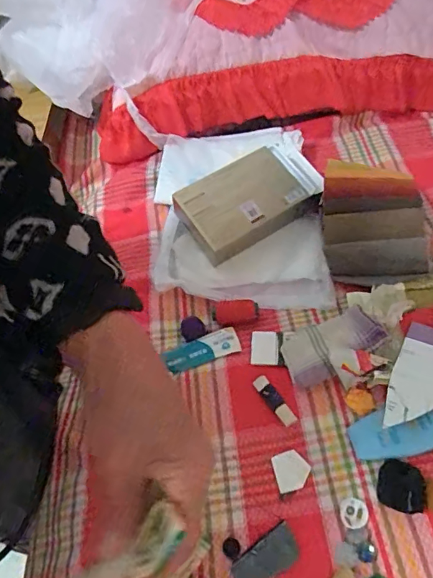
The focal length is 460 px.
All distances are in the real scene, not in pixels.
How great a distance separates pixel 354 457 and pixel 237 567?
0.137m

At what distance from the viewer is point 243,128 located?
707 mm

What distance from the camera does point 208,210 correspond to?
57.3 centimetres

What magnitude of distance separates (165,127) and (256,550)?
0.549 m

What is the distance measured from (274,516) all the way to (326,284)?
0.854 feet

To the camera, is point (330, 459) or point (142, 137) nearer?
point (330, 459)

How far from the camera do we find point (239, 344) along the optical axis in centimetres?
52.6

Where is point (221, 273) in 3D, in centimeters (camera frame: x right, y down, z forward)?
(0.6, -2.1, 59.3)

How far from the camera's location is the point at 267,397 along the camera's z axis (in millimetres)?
481

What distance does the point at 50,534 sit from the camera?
47.3 cm

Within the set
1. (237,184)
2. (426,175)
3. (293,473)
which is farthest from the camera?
(426,175)

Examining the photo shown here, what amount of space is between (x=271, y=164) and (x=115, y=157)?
26.6 cm

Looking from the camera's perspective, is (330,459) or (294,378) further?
(294,378)

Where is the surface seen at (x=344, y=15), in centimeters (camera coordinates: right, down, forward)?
(19.7, -42.1, 67.5)

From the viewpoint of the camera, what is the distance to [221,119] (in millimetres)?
692

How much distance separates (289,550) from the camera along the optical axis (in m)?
0.410

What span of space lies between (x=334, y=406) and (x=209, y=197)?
28.6 cm

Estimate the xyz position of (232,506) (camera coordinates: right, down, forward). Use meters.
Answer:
(0.014, 0.195, 0.438)

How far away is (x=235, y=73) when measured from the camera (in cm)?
66.0

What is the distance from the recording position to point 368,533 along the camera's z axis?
1.340 ft

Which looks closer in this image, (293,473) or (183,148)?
(293,473)

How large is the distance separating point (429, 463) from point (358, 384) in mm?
90

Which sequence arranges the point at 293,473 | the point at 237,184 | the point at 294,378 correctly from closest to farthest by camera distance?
the point at 293,473 → the point at 294,378 → the point at 237,184
